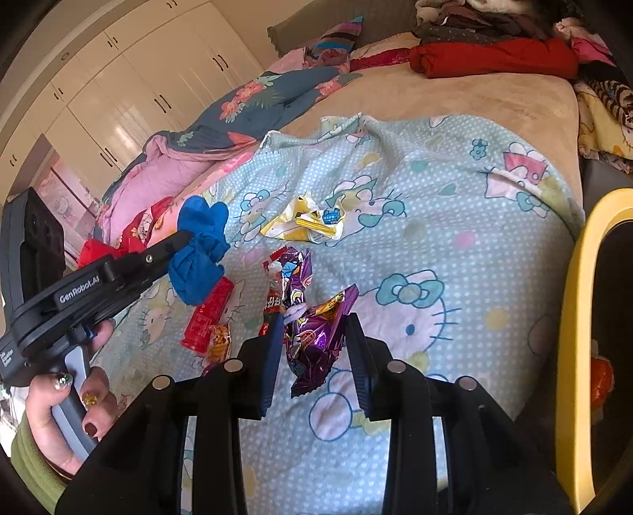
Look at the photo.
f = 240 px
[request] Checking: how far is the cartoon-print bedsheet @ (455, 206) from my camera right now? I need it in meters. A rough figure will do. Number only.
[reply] 0.18
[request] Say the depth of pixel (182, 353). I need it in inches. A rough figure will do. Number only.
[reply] 10
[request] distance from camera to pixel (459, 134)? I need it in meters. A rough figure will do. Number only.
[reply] 0.21
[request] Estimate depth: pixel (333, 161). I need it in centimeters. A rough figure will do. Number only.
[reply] 33
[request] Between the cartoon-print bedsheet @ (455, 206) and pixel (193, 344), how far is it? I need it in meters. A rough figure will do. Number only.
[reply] 0.29
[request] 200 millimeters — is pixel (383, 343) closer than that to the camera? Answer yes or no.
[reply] yes
